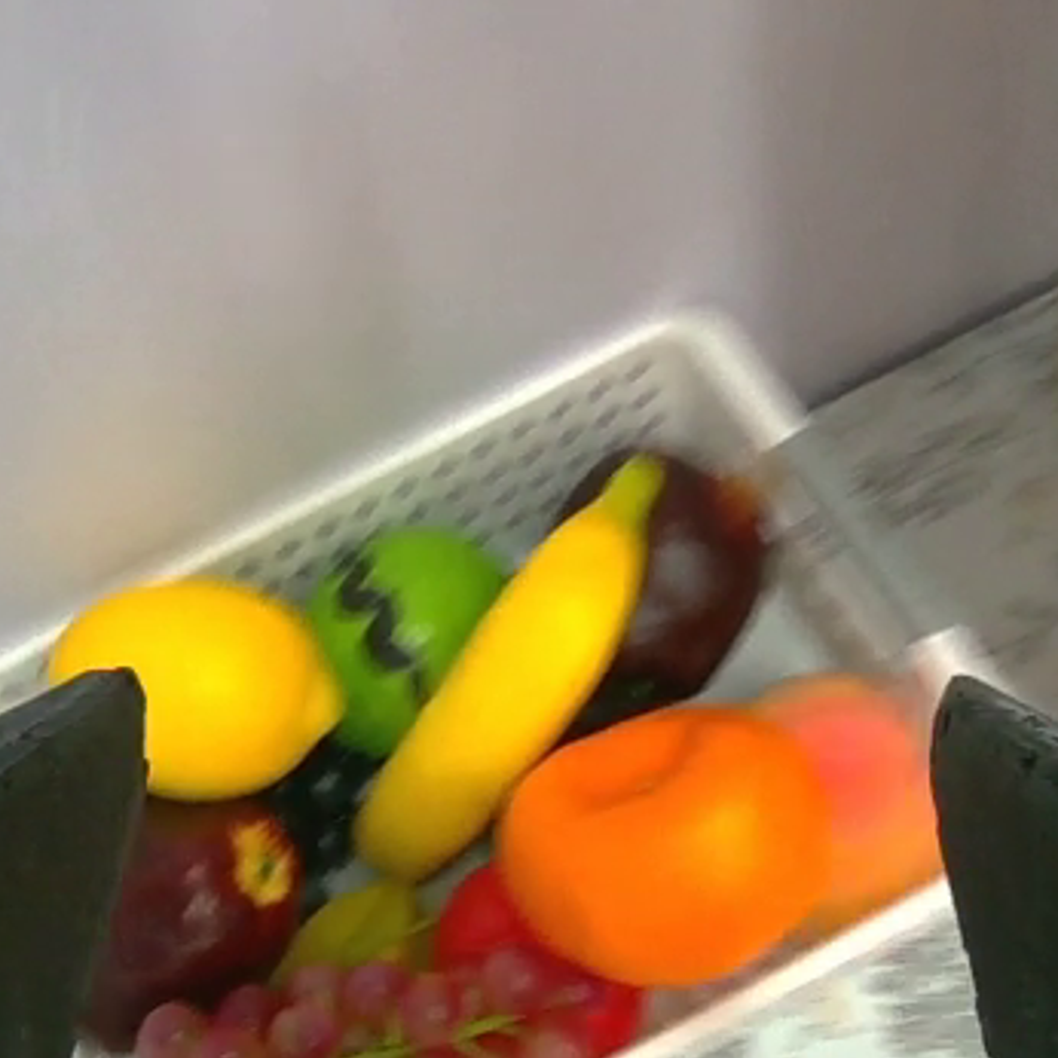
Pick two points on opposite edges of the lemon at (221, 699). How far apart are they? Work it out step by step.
Physical size ≈ 7.4 cm
Edges: (118, 590), (290, 772)
Size in the image = √((290 − 118)² + (772 − 590)²) = 250 px
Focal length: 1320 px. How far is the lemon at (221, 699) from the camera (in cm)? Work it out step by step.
Distance from the camera = focal length × physical size ÷ size in the image = 1320 × 7.4 ÷ 250 = 39.1 cm
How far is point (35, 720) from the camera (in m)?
0.124
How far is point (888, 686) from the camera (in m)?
0.395
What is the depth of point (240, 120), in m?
0.315
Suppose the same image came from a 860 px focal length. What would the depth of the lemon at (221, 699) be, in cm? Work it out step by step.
Distance from the camera = focal length × physical size ÷ size in the image = 860 × 7.4 ÷ 250 = 25.5 cm
